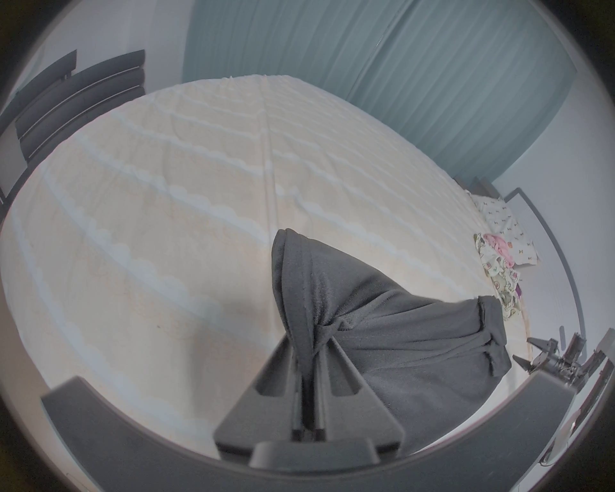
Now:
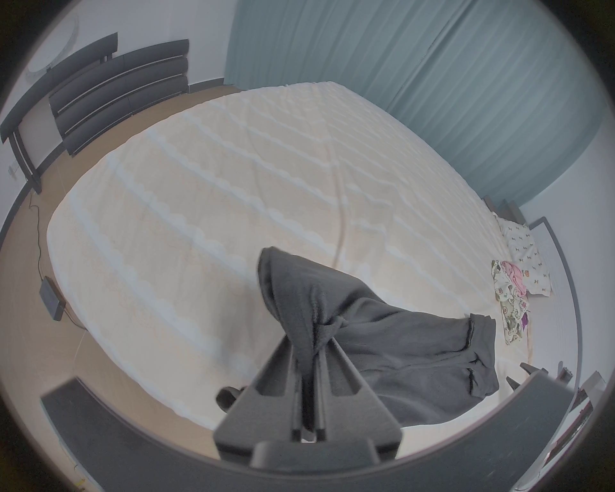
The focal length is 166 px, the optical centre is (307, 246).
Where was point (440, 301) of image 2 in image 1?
[423, 281]
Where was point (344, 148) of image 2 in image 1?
[285, 123]
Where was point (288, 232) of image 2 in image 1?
[188, 209]
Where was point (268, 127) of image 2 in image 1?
[197, 110]
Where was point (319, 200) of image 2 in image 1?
[239, 170]
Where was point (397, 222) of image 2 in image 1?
[350, 191]
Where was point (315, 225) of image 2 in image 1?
[229, 197]
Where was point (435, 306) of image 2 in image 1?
[417, 289]
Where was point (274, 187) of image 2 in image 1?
[184, 163]
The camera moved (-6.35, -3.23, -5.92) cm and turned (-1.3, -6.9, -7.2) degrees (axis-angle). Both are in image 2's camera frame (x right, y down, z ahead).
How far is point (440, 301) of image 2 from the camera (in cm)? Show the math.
Same point in image 1: (423, 281)
Lens distortion: too large to triangulate
Depth: about 23.9 cm
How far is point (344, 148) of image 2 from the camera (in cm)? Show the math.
Same point in image 1: (285, 123)
Lens distortion: too large to triangulate
Depth: about 34.5 cm
